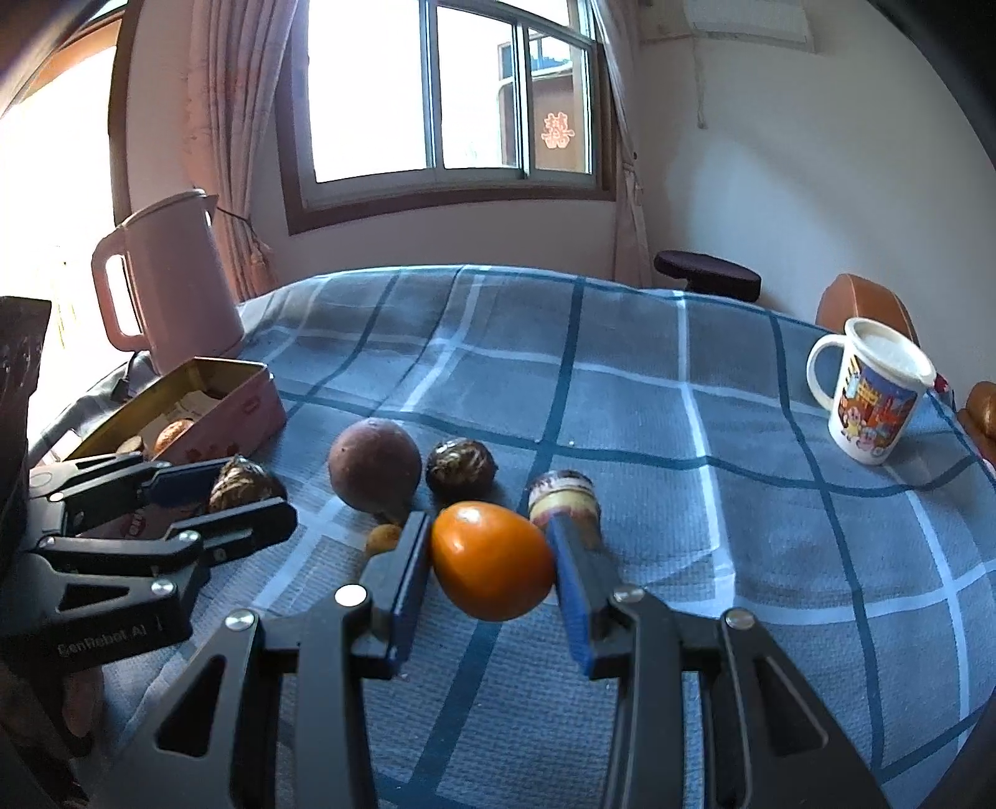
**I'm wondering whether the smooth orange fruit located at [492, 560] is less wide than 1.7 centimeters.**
no

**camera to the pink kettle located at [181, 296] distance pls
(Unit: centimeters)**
Its depth is about 32.0 centimeters.

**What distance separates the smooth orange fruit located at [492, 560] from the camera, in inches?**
Maybe 3.8 inches.

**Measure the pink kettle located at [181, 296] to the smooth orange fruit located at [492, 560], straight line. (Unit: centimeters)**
I get 46.2 centimeters.

